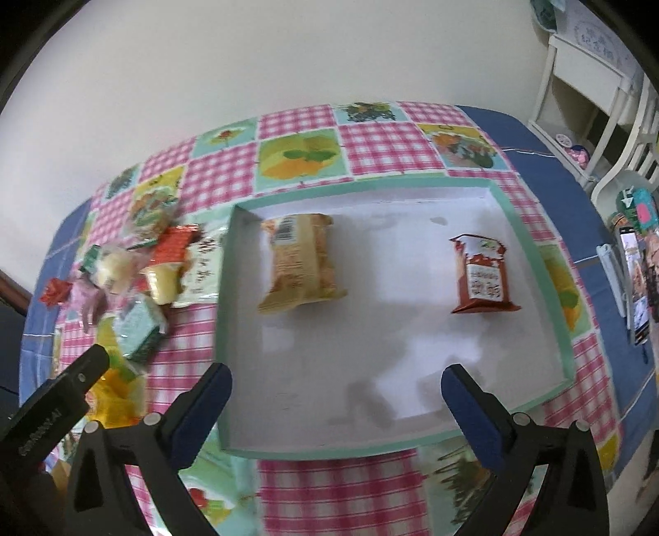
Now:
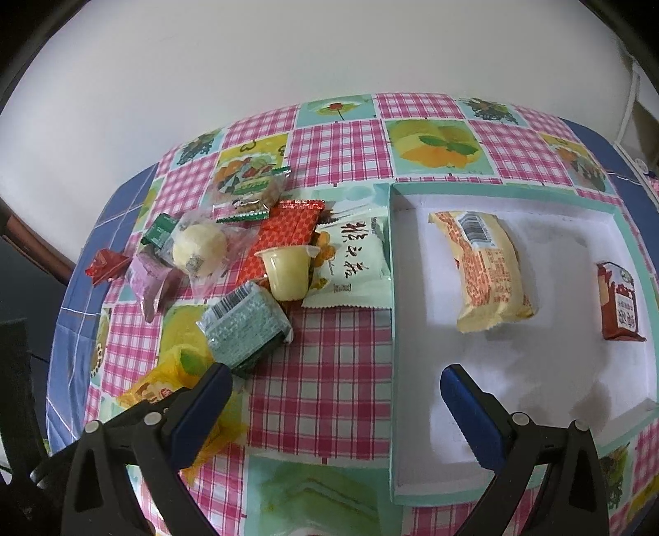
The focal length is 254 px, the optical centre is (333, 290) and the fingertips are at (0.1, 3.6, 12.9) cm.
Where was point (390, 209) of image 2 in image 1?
[232, 224]
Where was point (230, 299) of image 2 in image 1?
[129, 307]
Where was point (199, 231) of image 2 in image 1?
[112, 259]
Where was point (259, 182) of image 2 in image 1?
[155, 214]
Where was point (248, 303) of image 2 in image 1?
[138, 308]
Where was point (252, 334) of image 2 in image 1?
[140, 331]
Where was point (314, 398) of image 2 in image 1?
[182, 375]
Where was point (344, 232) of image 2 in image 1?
[200, 248]
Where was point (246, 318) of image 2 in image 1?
[137, 319]
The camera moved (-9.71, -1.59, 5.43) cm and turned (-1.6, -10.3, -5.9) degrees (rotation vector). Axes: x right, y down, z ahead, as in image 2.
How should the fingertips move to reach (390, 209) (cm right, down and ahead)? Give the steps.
In image 1: (232, 224)
Lens distortion: too large to triangulate
Depth ≈ 19.1 cm
Right of the camera ≈ 4.5 cm
Down from the camera ≈ -6.4 cm
Offset = (right, down, depth) - fingertips = (4.5, -6.4, 19.1) - (0.1, 3.6, 12.9) = (4.4, -10.0, 6.2) cm
Between the fingers? no
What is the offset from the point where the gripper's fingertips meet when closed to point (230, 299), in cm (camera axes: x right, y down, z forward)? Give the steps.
In image 1: (129, 307)
Lens distortion: too large to triangulate
Depth ≈ 17.9 cm
Right of the camera ≈ -7.7 cm
Down from the camera ≈ 0.7 cm
Offset = (right, down, depth) - fingertips = (-7.7, 0.7, 17.9) - (0.1, 3.6, 12.9) = (-7.8, -2.9, 5.0) cm
Between the fingers? no
